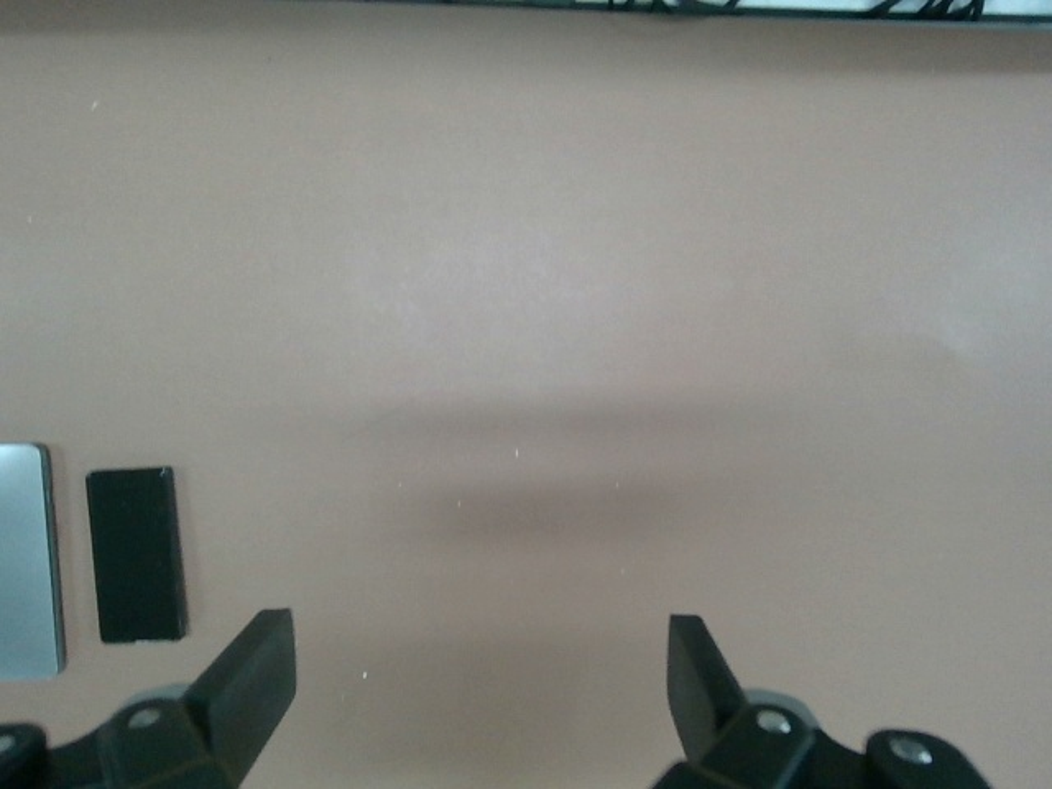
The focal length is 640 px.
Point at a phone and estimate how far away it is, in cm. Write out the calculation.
Location: (140, 592)
Opposite edges: (130, 471), (144, 640)
Size in pixels = sqrt((144 - 130)^2 + (640 - 471)^2) = 170 px
Physical size ≈ 15.3 cm
Depth = focal length * physical size / size in pixels = 640 * 15.3 / 170 = 57.6 cm
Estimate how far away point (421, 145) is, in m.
0.54
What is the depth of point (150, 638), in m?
0.56
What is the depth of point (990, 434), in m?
0.58
